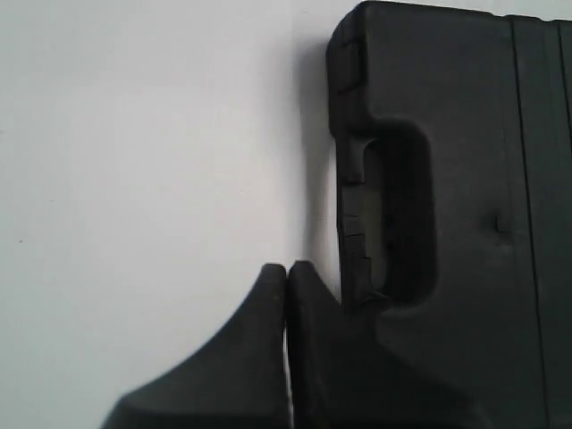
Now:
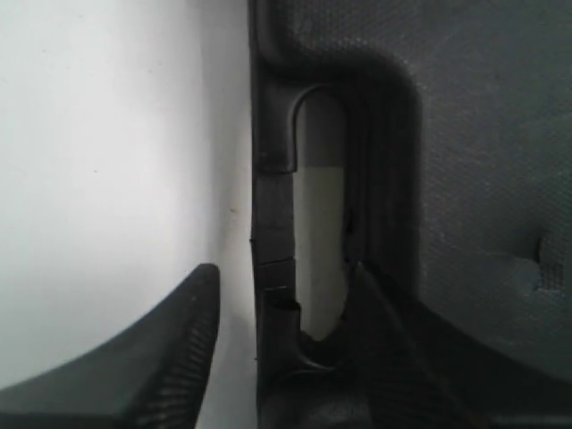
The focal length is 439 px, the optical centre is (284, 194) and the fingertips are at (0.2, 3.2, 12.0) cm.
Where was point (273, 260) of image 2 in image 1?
[352, 234]
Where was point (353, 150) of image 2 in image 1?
[391, 175]
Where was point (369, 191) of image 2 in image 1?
[403, 196]
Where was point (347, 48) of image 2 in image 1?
[395, 119]
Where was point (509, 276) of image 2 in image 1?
[483, 239]
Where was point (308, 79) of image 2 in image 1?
[371, 135]
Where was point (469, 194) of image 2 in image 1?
[458, 192]
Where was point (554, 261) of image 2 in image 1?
[506, 229]
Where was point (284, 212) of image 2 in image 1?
[358, 206]
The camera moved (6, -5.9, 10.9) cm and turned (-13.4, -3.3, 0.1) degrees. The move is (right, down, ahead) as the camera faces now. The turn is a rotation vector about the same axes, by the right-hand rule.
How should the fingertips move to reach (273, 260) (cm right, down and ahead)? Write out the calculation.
Same point in image 1: (352, 234)
Lens distortion: small
With the camera's turn undone = (352, 234) rotated by (13.4, 3.3, -0.1) degrees = (379, 130)
Parallax in y = 130 - 260 = -130 px
Pixels from centre = 130 - 194 = -64 px
Depth = (focal length * move down - pixels from centre * move ahead) / parallax = (439 * (-5.9) - (-64) * 10.9) / (-130) = (-2590.1 - (-697.6)) / (-130) = -1892.5 / (-130) = 14.6 cm
Right of the camera = (x - centre x) * depth / focal length = (273 - 284) * 14.6 / 439 = -0.4 cm
Down from the camera = (y - centre y) * depth / focal length = (260 - 194) * 14.6 / 439 = 2.2 cm
From the fingertips = (right, down, depth) - fingertips = (-0.4, 2.2, 14.6) - (0.2, 3.2, 12.0) = (-0.6, -1.0, 2.6) cm
Between the fingers? no
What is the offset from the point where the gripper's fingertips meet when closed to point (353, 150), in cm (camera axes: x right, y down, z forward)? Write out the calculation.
Same point in image 1: (391, 175)
Lens distortion: small
With the camera's turn undone = (391, 175) rotated by (13.4, 3.3, -0.1) degrees = (423, 68)
Parallax in y = 68 - 150 = -82 px
Pixels from centre = 68 - 194 = -126 px
Depth = (focal length * move down - pixels from centre * move ahead) / parallax = (439 * (-5.9) - (-126) * 10.9) / (-82) = (-2590.1 - (-1373.4)) / (-82) = -1216.7 / (-82) = 14.8 cm
Right of the camera = (x - centre x) * depth / focal length = (353 - 284) * 14.8 / 439 = 2.3 cm
Down from the camera = (y - centre y) * depth / focal length = (150 - 194) * 14.8 / 439 = -1.5 cm
From the fingertips = (right, down, depth) - fingertips = (2.3, -1.5, 14.8) - (0.2, 3.2, 12.0) = (2.1, -4.7, 2.8) cm
Between the fingers? no
